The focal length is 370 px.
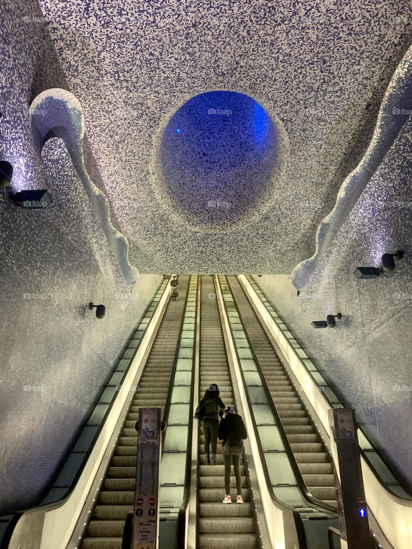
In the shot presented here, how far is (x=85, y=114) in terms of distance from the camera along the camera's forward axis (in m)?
4.25

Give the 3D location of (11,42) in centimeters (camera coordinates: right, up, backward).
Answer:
(-147, 176, -279)

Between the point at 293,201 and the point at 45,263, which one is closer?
the point at 45,263

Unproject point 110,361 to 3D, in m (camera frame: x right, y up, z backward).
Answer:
(-1.88, -1.73, -7.37)

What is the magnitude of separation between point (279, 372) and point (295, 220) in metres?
3.94

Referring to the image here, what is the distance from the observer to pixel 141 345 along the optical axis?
8.78 m

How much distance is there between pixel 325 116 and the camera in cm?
431

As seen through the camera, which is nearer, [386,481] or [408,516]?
[408,516]

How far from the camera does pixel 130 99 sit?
4.12m

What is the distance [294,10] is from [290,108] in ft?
3.60

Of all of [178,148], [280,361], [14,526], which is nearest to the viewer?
[14,526]

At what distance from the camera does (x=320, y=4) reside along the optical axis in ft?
10.6

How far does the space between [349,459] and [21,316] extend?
319 centimetres

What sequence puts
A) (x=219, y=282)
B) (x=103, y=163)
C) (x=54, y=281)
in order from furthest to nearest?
(x=219, y=282)
(x=103, y=163)
(x=54, y=281)

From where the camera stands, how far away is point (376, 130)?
4.01 metres

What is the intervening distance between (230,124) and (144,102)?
7.50ft

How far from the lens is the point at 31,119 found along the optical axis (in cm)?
327

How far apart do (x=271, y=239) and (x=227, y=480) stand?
3.75 m

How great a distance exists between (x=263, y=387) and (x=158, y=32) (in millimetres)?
5853

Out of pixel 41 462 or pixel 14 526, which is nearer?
pixel 14 526

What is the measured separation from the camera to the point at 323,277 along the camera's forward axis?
21.8 ft

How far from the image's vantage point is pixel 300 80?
393 centimetres

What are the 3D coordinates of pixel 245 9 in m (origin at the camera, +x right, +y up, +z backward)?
(0.35, 2.37, -3.26)
